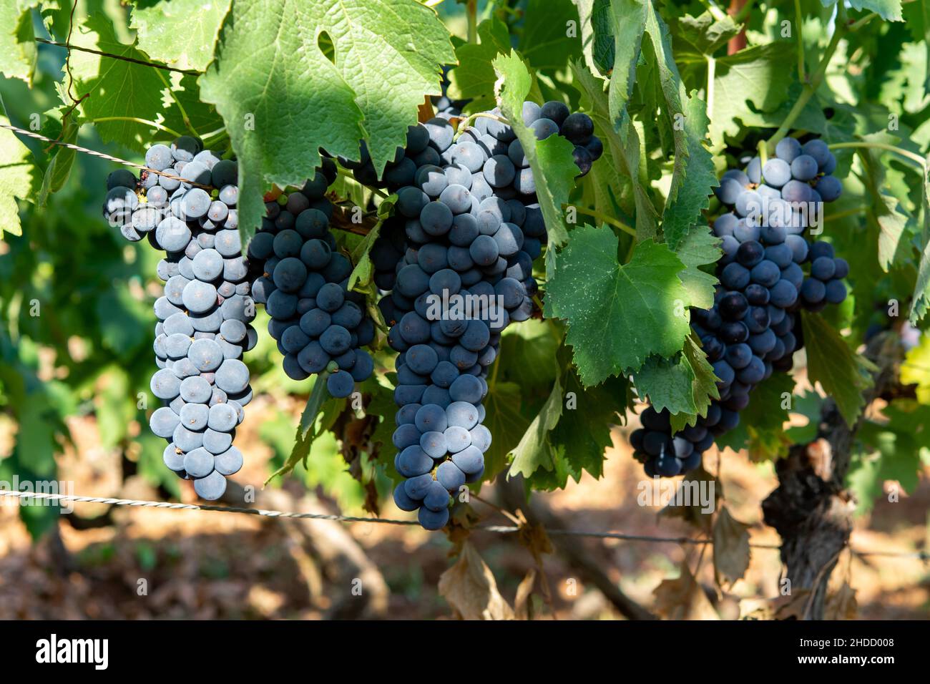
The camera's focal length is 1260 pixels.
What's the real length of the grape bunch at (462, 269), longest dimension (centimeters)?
22.7 centimetres

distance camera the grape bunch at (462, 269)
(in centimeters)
68.8 centimetres

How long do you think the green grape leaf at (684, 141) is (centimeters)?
13.3 centimetres

